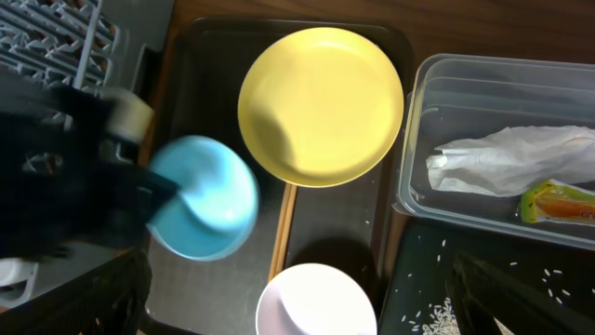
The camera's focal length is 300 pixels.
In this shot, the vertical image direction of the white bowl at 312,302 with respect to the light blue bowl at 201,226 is down.
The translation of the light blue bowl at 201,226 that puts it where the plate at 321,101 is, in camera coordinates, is 0.140 meters to the right, 0.147 meters up and 0.009 meters forward.
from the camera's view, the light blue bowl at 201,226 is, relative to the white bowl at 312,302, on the left.
